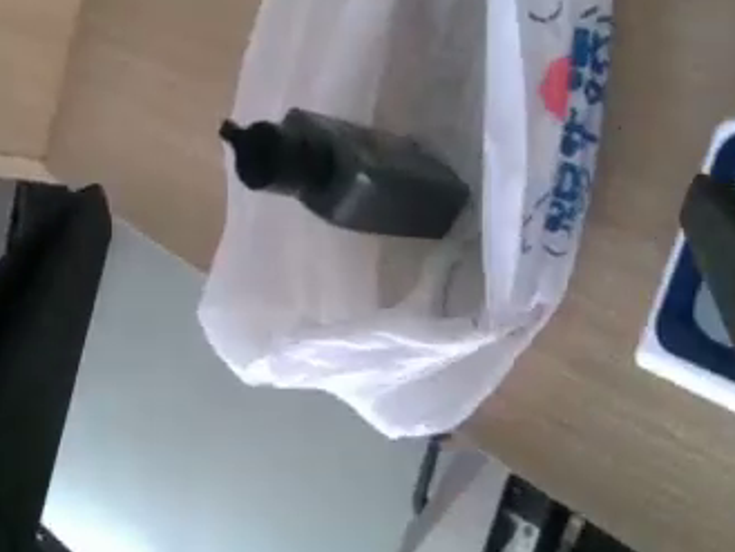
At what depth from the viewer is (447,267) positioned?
0.410 meters

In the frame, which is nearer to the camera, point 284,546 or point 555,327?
point 555,327

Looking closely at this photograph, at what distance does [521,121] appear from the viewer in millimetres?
297

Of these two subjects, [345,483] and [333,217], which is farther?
[345,483]

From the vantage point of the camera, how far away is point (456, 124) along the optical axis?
405mm

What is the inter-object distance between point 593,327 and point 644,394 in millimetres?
39

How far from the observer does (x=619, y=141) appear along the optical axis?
0.359 m

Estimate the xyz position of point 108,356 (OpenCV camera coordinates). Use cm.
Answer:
(-65.8, 20.4, 183.4)

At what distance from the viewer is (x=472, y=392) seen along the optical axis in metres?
0.353

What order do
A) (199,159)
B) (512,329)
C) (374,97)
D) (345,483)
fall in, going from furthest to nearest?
(345,483) > (199,159) > (374,97) > (512,329)

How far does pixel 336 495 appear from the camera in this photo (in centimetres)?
144.3

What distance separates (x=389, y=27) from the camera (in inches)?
16.31

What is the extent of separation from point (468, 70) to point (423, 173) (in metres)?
0.072

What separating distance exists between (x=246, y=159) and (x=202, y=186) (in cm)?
22.8

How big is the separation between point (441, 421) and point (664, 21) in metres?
0.220

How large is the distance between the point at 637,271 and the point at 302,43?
0.216 meters

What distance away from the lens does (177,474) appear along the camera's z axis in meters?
1.691

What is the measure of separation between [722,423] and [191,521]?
152.7 cm

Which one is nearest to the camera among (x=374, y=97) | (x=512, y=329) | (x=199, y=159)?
(x=512, y=329)

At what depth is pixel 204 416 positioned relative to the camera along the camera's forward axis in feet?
5.420

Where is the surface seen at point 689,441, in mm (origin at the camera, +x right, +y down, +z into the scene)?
(144, 74, 336)

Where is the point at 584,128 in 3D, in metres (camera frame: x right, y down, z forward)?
(0.098, -0.067, 0.331)

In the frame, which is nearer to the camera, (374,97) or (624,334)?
(624,334)
